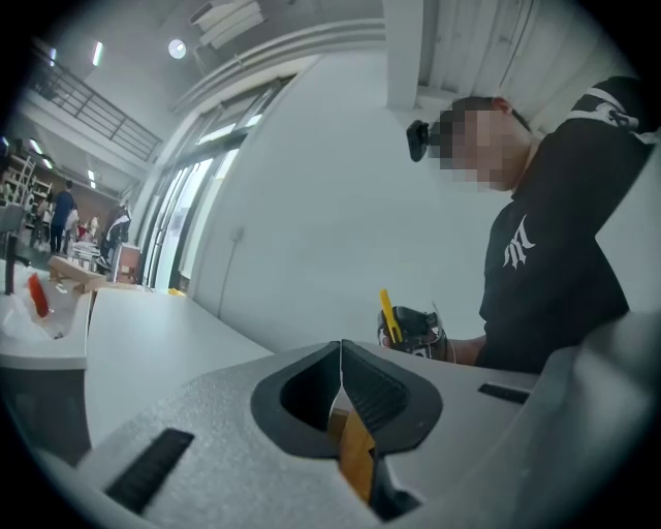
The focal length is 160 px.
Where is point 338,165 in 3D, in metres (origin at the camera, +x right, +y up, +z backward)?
(0.037, 0.552, -0.804)

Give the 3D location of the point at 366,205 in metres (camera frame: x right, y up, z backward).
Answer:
(0.169, 0.284, -0.733)

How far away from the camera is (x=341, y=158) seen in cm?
80.7

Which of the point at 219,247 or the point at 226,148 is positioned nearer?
the point at 219,247

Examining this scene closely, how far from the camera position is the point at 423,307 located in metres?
0.603

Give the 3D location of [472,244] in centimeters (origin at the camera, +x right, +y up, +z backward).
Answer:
(66.2, 8.6, -58.4)

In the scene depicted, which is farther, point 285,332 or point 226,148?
point 226,148

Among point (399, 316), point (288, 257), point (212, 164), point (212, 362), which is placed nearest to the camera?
point (399, 316)

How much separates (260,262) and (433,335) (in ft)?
2.746

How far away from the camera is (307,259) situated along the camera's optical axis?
0.763m

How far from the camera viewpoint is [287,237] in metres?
0.809

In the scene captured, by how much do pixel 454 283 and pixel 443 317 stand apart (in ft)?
0.523

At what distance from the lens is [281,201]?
854 millimetres

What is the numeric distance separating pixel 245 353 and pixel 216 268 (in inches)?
25.34

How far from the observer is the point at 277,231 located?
830mm

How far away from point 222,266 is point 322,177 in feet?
2.762

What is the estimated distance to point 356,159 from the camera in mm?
784

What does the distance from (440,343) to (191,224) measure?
252.1cm

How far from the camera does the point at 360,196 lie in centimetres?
74.5

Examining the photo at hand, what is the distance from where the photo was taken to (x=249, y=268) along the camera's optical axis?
2.771 ft

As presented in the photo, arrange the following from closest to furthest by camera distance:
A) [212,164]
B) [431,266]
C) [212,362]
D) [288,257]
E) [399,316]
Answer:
[399,316]
[212,362]
[431,266]
[288,257]
[212,164]

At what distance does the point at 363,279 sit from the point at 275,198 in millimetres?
689

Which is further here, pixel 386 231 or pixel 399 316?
pixel 386 231
